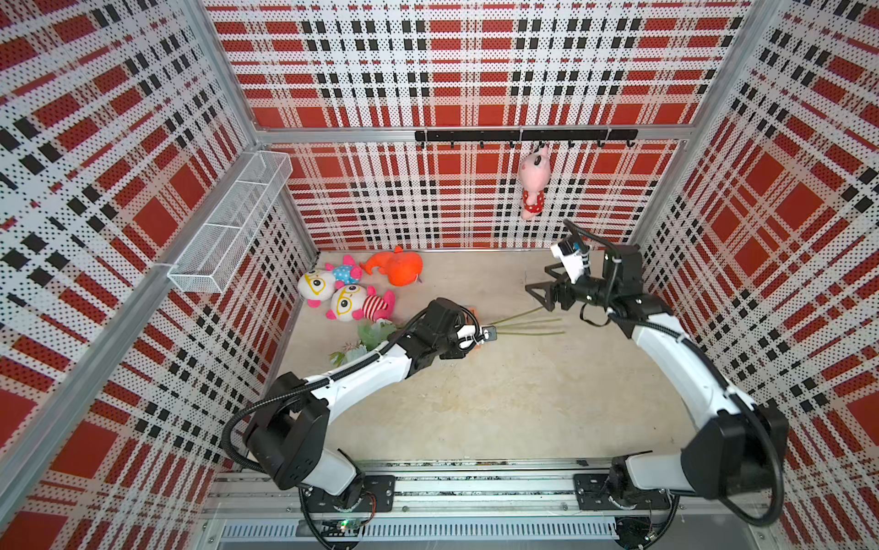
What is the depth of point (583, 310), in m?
0.731
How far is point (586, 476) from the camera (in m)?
0.772
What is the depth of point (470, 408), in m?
0.876
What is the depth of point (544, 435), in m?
0.835
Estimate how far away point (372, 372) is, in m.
0.537
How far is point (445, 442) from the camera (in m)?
0.825
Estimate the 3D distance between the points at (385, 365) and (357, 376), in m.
0.054
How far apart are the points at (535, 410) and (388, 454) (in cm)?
38.4
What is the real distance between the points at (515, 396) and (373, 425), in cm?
37.8
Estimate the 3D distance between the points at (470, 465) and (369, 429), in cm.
26.8
